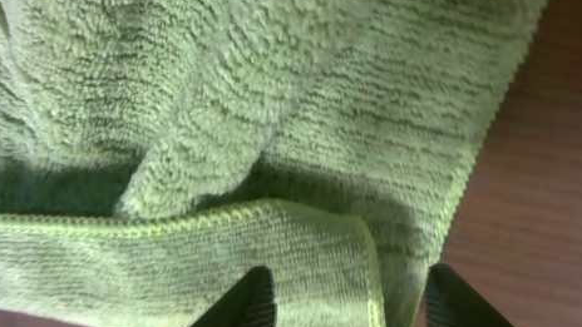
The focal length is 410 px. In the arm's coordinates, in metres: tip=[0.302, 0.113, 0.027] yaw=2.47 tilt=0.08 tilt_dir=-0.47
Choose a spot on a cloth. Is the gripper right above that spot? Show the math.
Cloth: at (307, 152)
Spot straight below the gripper: (352, 220)
Offset right in the image ≈ -0.014 m
Offset up in the image ≈ 0.019 m
Image right, in the arm's axes = (cos(yaw), sin(yaw)) = (cos(2.47), sin(2.47)) = (-0.783, 0.622)
Image up, in the arm's axes = (-sin(yaw), cos(yaw)) = (-0.622, -0.783)
Move = offset right × image right + offset up × image up = -0.014 × (-0.783, 0.622) + 0.019 × (-0.622, -0.783) = (-0.001, -0.024) m
Target = tip + move = (0.302, 0.113) + (-0.001, -0.024) = (0.301, 0.089) m
Length of the move = √((-0.001)² + (-0.024)²) = 0.024 m
Lined up (within 0.02 m)? 0.024 ≥ 0.02, so no
